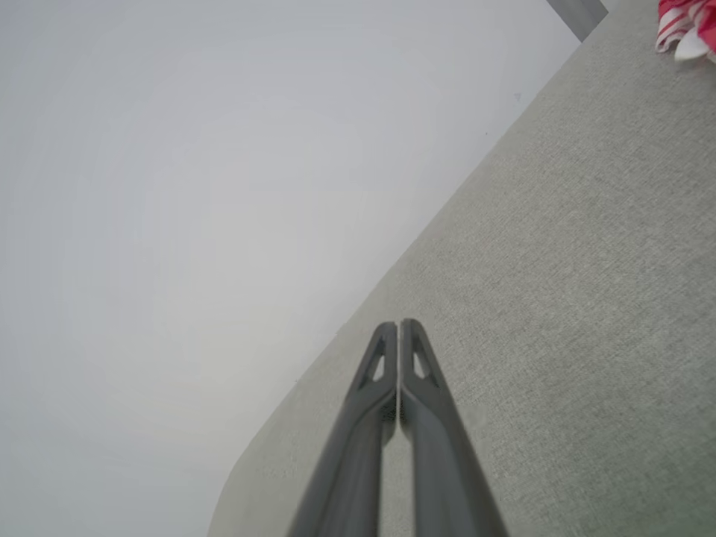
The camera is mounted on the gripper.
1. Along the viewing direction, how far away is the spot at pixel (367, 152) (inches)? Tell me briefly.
The spot at pixel (367, 152) sits 22.4 in from the camera.
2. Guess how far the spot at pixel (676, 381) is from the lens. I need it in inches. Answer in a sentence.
The z-distance from the camera to the spot at pixel (676, 381) is 5.1 in.
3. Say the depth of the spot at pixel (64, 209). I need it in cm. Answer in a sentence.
Relative to the camera, the spot at pixel (64, 209) sits at a depth of 58.7 cm.
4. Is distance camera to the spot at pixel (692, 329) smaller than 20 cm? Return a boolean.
True
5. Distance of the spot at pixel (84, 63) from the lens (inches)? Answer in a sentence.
The spot at pixel (84, 63) lies at roughly 19.2 in from the camera.
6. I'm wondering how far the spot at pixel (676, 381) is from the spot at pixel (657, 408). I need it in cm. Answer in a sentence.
Going straight from the spot at pixel (657, 408) to the spot at pixel (676, 381) covers 1.3 cm.
